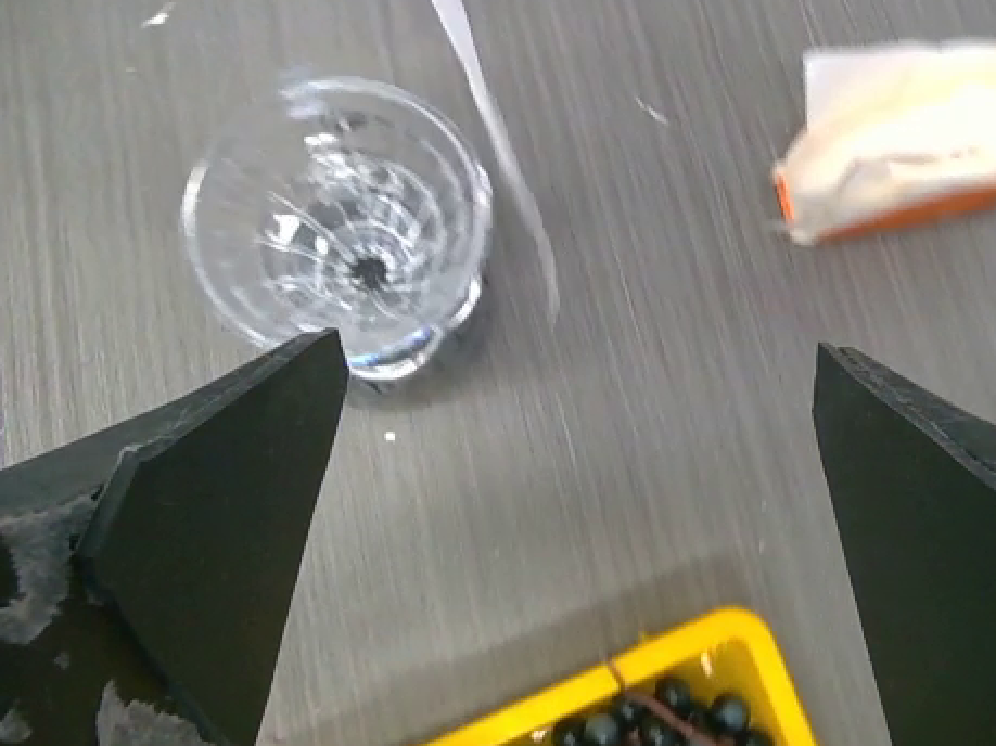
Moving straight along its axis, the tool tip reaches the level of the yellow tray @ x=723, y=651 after 0.034 m.
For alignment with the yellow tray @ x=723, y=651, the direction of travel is right.
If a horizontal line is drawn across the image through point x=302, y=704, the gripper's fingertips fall above it.
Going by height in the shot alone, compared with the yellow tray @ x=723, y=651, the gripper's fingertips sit higher.
